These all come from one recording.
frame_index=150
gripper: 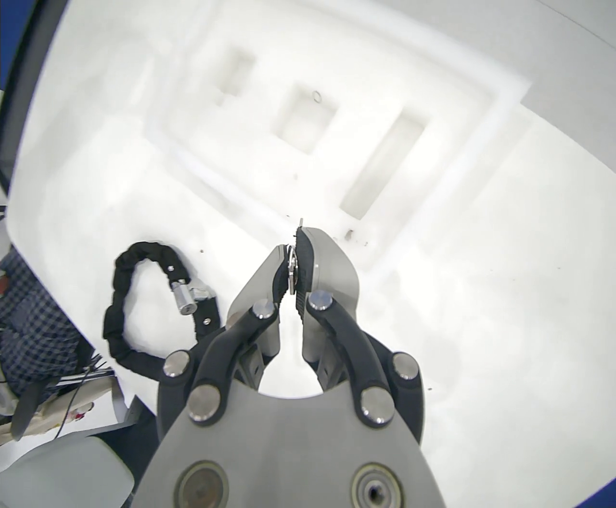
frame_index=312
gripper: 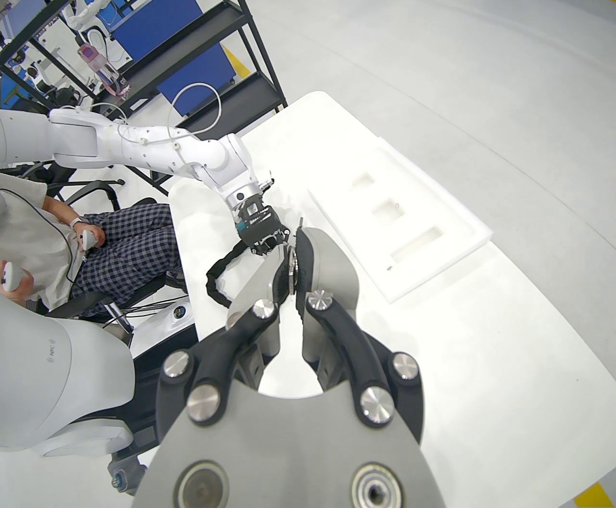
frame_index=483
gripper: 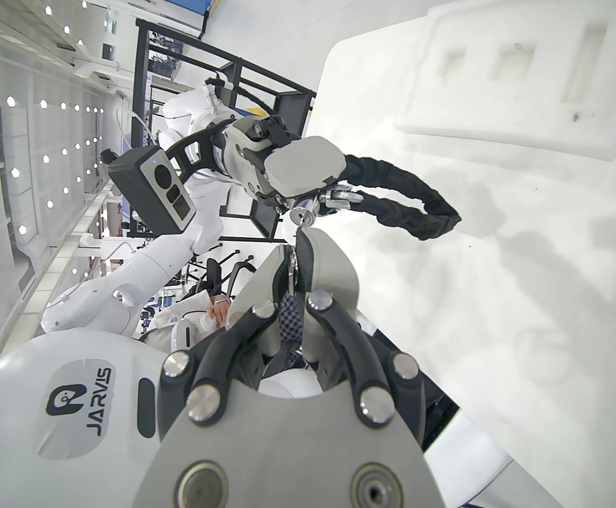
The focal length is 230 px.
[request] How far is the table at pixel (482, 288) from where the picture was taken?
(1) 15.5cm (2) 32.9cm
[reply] 2
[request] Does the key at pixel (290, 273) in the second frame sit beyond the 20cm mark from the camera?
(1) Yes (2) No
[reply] 2
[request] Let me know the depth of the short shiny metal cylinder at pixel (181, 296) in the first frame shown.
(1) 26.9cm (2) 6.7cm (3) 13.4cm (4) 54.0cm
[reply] 1
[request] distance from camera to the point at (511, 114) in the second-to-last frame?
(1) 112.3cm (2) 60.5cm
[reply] 1
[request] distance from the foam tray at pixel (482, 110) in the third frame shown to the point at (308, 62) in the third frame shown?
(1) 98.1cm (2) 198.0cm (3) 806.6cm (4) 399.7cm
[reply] 2
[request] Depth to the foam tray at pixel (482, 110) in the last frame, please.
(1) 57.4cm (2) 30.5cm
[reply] 2
